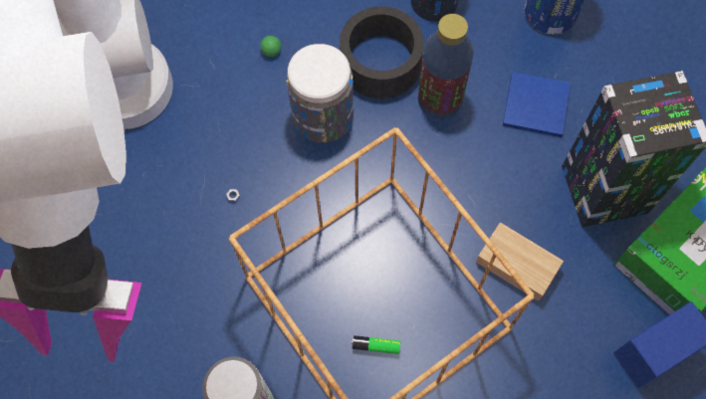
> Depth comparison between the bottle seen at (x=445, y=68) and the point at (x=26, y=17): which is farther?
The bottle seen at (x=445, y=68) is further away.
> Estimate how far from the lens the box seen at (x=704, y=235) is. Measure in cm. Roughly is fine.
Its depth is about 91 centimetres.
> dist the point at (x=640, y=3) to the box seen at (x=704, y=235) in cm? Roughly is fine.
About 33 centimetres, straight-line.
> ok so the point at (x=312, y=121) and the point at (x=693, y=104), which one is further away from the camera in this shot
The point at (x=312, y=121) lies farther out.
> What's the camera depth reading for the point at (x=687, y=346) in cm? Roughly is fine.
Depth: 86 centimetres.
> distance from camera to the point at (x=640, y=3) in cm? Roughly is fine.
The point at (x=640, y=3) sits about 109 centimetres away.
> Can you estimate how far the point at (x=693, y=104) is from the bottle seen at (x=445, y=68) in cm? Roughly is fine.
Somewhere around 25 centimetres.
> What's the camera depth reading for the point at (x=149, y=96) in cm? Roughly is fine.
Roughly 101 centimetres from the viewpoint.
